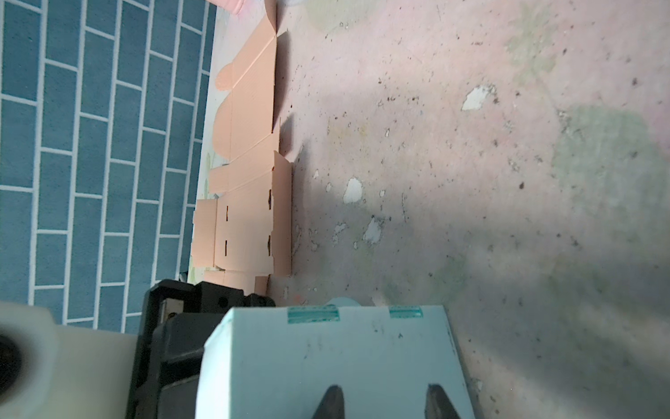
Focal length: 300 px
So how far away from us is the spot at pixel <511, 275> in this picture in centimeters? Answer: 12.0
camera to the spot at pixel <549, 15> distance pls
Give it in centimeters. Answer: 11.8
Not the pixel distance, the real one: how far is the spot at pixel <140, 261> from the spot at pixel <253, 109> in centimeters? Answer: 44.3
